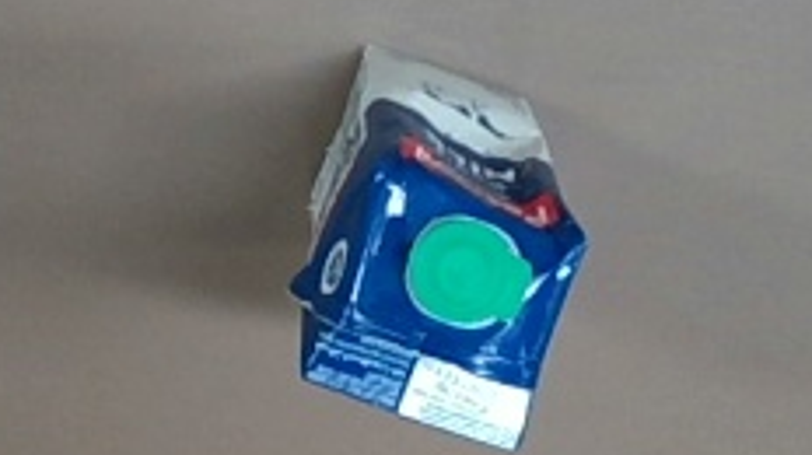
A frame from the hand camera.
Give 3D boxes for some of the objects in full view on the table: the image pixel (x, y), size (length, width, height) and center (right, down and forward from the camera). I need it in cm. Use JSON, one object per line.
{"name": "blue milk carton", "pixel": [446, 246], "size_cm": [8.4, 7.7, 20.4], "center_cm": [0.2, -1.1, 49.5]}

